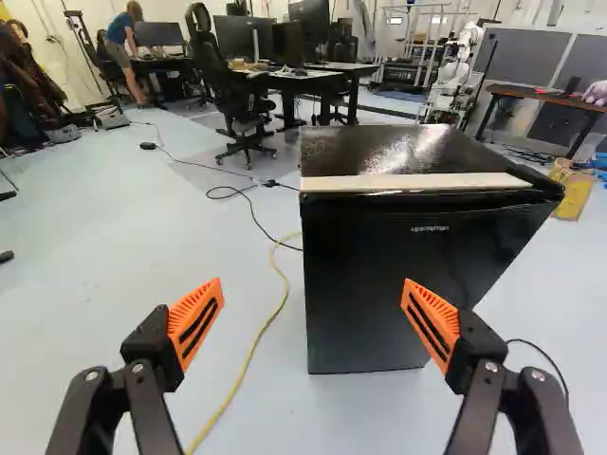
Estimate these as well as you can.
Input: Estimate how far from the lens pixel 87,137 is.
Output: The photo places pixel 87,137 at a depth of 324 cm.
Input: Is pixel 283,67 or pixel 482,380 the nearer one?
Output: Looking at pixel 283,67 and pixel 482,380, what sits nearer the lens is pixel 482,380.
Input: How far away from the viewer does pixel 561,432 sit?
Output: Looking through the camera, pixel 561,432 is about 8 cm away.
